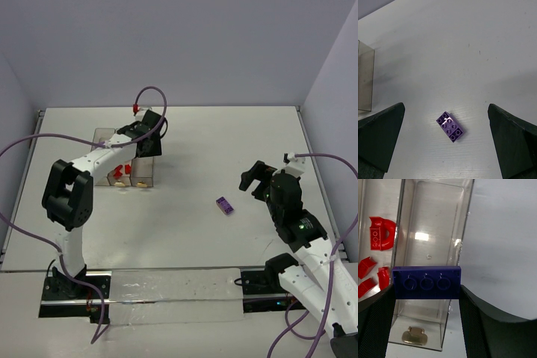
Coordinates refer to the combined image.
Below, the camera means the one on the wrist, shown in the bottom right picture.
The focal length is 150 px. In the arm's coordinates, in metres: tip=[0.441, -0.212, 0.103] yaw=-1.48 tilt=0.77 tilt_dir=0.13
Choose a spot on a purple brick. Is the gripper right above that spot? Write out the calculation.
Purple brick: at (426, 282)
Spot straight below the gripper: (427, 286)
Error right in the picture ≈ 0.001 m
Error up in the picture ≈ 0.008 m
Picture right, in the arm's axes = (cos(yaw), sin(yaw)) = (cos(-1.48), sin(-1.48)) = (0.091, -0.996)
Picture up, in the arm's axes = (-sin(yaw), cos(yaw)) = (0.996, 0.091)
Move = error right · picture right + error up · picture up = 0.001 · (0.091, -0.996) + 0.008 · (0.996, 0.091) = (0.008, 0.000) m
Target = tip + move = (0.441, -0.212) + (0.008, 0.000) = (0.449, -0.212) m
Distance to move = √(0.008² + 0.000²) = 0.008 m
Lined up (within 0.02 m)? 0.008 < 0.02, so yes
